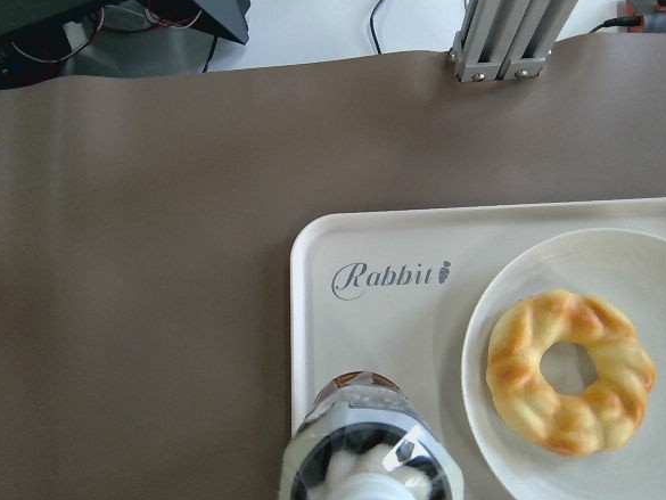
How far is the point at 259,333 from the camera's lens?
0.386 m

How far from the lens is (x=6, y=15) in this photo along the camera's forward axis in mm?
431

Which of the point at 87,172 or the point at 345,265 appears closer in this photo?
the point at 345,265

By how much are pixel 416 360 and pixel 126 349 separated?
8.35 inches

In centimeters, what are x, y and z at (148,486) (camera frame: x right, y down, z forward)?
(-12.9, 16.5, 36.7)

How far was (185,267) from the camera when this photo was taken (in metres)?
0.401

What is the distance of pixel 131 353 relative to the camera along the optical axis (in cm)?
38.8

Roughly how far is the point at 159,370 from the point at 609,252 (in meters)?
0.330

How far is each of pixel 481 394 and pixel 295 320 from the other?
0.446 feet

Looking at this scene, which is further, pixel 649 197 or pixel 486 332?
pixel 649 197

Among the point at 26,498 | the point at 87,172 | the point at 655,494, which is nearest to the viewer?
the point at 655,494

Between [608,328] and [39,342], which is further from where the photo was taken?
[39,342]

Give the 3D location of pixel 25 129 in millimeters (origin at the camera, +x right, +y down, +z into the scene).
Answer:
(-257, -101, 434)

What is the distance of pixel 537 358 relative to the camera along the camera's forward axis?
13.59 inches

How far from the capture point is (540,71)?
1.351 feet

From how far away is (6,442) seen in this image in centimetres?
37.9

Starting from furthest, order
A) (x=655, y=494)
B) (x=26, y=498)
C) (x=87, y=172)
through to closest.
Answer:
(x=87, y=172) → (x=26, y=498) → (x=655, y=494)

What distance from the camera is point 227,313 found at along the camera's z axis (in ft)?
1.281

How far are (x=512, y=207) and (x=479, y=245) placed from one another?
0.118ft

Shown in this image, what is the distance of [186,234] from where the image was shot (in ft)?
1.333

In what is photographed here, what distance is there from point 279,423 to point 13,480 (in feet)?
0.643

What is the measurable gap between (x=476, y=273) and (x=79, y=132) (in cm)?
33.7

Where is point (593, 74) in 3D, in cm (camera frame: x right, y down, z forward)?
(20.4, -13.7, 41.2)
